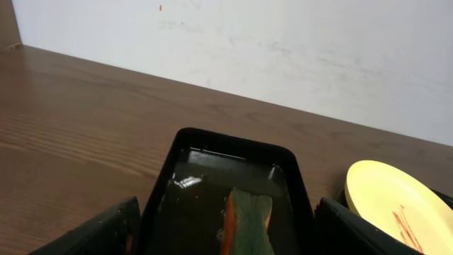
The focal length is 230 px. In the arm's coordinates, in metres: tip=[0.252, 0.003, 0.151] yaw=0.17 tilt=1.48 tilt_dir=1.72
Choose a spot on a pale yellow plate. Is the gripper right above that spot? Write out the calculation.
Pale yellow plate: pixel (389, 197)
Spot straight below the gripper: below the image
Offset right in the image: about 0.288 m
Offset up in the image: about 0.181 m
Image right, in the arm's axes = (cos(yaw), sin(yaw)) = (cos(0.17), sin(0.17)) = (0.986, 0.169)
Image up, in the arm's axes = (-sin(yaw), cos(yaw)) = (-0.169, 0.986)
Move = offset right * image right + offset up * image up = 0.288 * (0.986, 0.169) + 0.181 * (-0.169, 0.986) = (0.253, 0.227) m
Target = tip + move = (0.252, 0.003) + (0.253, 0.227) = (0.505, 0.230) m
Length of the move = sqrt(0.253^2 + 0.227^2) = 0.340 m
Lined up (within 0.02 m)? 0.340 >= 0.02, so no
